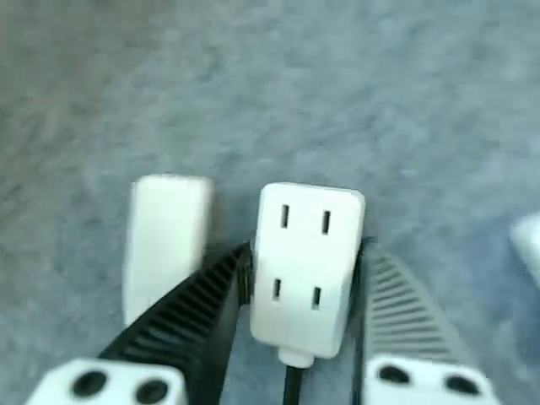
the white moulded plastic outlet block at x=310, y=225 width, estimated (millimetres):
29
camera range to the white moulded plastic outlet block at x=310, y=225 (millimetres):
111
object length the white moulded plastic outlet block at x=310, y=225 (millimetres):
55
